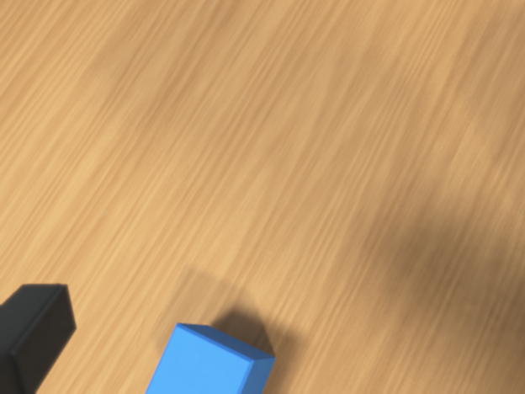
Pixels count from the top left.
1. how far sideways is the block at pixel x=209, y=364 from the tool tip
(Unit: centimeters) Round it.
4 left
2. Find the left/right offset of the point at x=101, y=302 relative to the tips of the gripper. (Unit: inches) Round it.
4 left
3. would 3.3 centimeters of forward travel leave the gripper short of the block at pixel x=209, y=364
yes
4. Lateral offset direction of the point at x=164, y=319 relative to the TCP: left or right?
left
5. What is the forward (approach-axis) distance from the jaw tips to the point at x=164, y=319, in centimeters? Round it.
12
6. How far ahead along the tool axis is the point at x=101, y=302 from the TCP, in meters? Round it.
0.13
